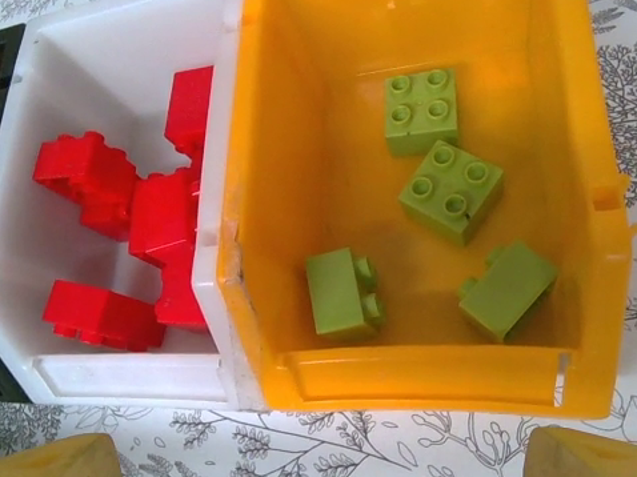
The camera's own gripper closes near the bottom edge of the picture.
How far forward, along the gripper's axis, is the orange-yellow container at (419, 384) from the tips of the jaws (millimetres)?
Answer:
Around 75 millimeters forward.
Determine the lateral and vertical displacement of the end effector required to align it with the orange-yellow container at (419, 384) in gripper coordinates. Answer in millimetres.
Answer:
Move 35 millimeters to the right and 44 millimeters down.
